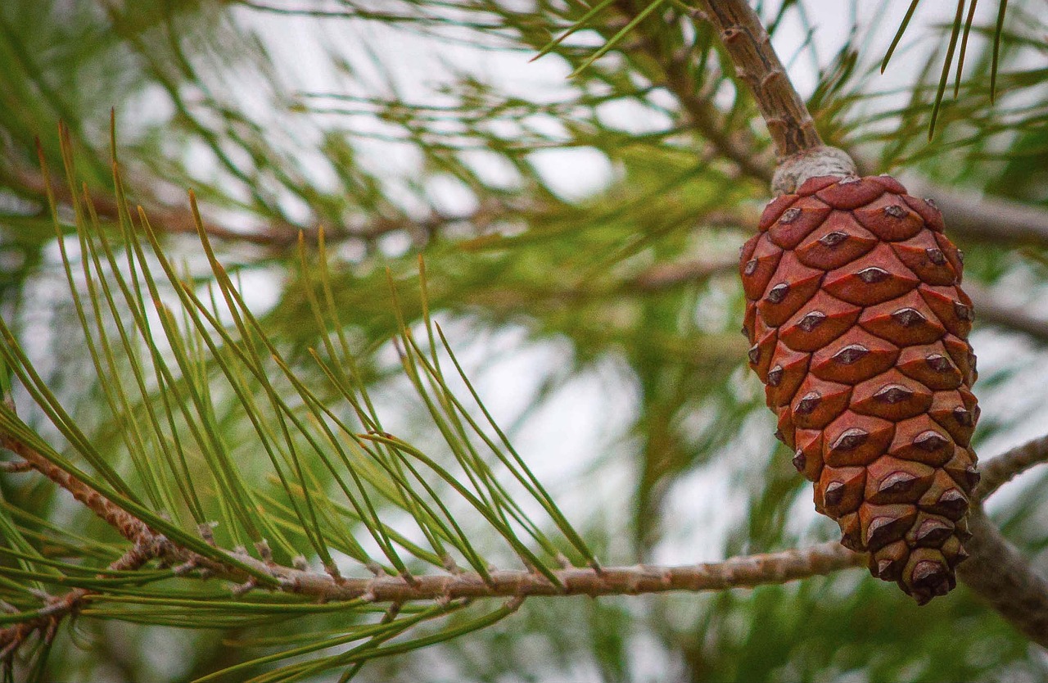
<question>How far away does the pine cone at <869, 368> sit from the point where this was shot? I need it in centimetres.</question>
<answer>around 27.0 cm</answer>
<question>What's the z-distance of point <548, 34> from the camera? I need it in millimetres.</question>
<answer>around 349 mm</answer>
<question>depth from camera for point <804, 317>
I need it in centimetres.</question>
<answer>around 27.7 cm</answer>
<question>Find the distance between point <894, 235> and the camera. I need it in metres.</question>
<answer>around 0.279 m</answer>
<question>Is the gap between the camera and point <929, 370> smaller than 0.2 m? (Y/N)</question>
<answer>N</answer>
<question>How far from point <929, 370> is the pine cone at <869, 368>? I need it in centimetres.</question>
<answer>around 1.2 cm</answer>
